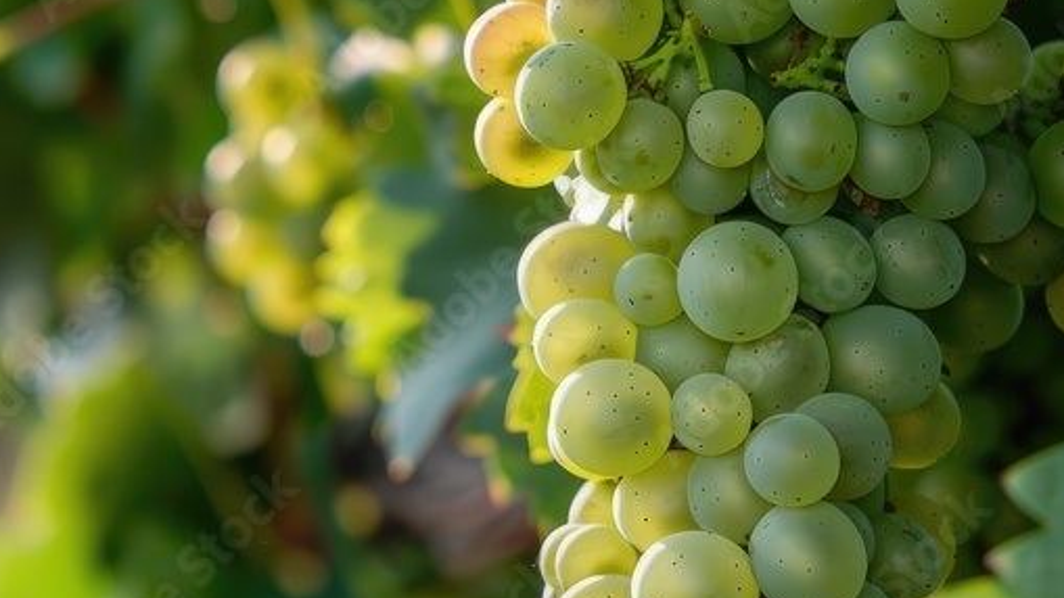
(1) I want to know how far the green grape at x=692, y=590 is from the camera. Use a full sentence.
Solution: Relative to the camera, the green grape at x=692, y=590 sits at a depth of 34.0 cm.
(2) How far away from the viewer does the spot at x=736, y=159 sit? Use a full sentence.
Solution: The spot at x=736, y=159 has a depth from the camera of 35.0 cm.
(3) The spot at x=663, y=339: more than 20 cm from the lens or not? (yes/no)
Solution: yes
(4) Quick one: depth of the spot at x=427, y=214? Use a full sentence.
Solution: The camera sees the spot at x=427, y=214 at a depth of 45.8 cm.
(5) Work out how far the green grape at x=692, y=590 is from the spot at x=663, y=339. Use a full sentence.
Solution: Measured in 3D, the distance from the green grape at x=692, y=590 to the spot at x=663, y=339 is 3.1 cm.
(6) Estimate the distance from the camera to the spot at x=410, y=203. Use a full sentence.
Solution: The z-distance from the camera to the spot at x=410, y=203 is 46.3 cm.
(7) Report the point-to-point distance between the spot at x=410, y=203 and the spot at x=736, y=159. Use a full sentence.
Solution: A straight line from the spot at x=410, y=203 to the spot at x=736, y=159 would be 11.8 cm long.
